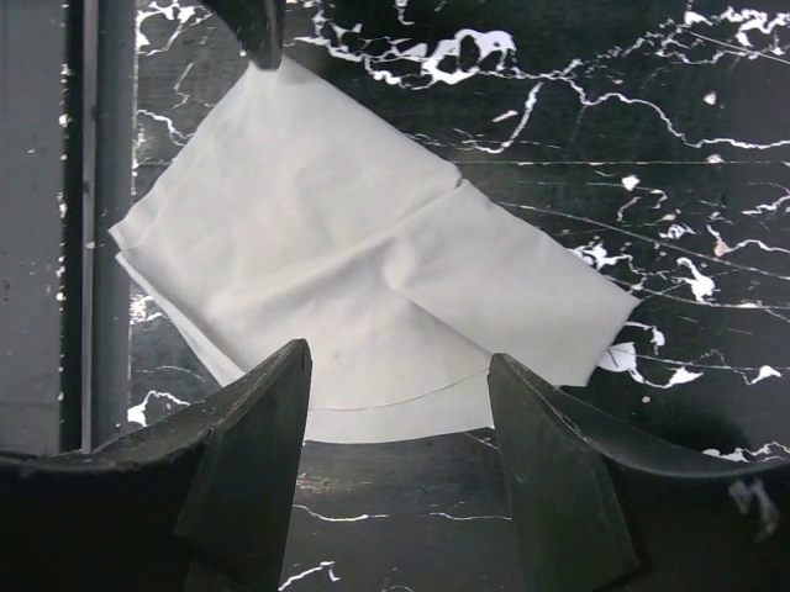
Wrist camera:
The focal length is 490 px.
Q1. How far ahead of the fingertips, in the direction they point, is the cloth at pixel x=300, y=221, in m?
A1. The cloth at pixel x=300, y=221: 0.108 m.

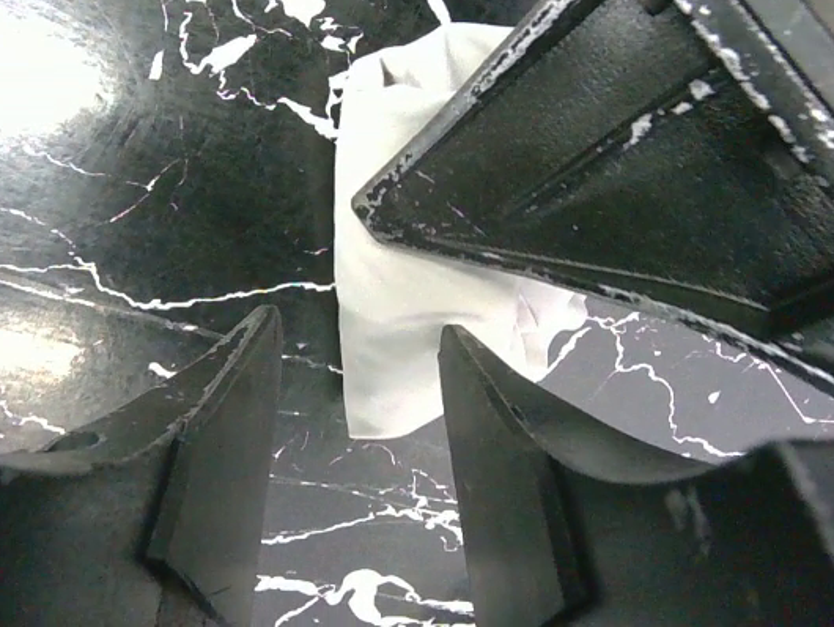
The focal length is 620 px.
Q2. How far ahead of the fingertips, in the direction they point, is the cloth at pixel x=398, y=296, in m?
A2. The cloth at pixel x=398, y=296: 0.008 m.

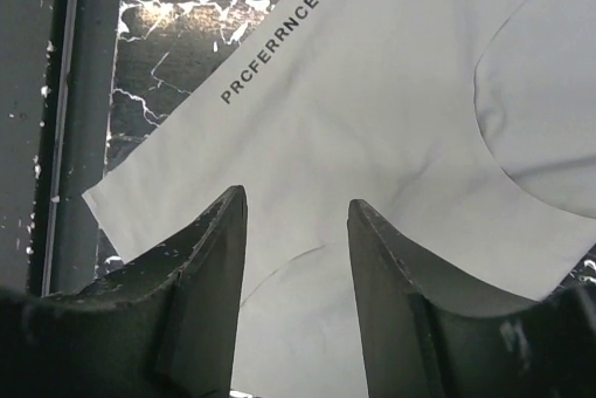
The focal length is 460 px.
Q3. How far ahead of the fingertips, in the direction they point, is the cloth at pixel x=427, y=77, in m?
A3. The cloth at pixel x=427, y=77: 0.114 m.

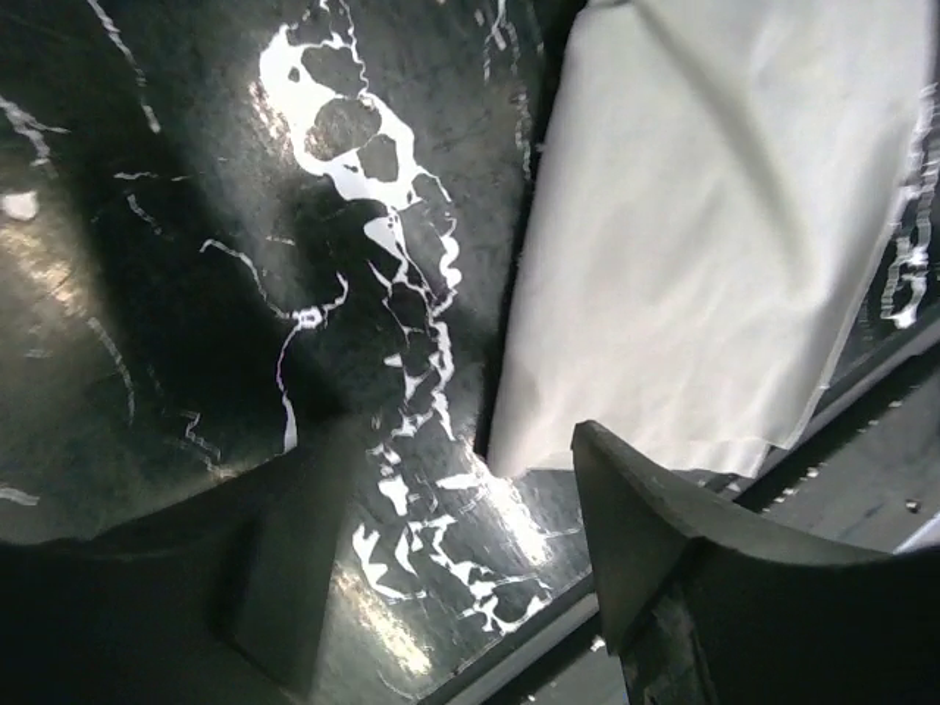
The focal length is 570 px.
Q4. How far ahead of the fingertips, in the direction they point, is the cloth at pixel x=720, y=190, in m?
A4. The cloth at pixel x=720, y=190: 0.072 m.

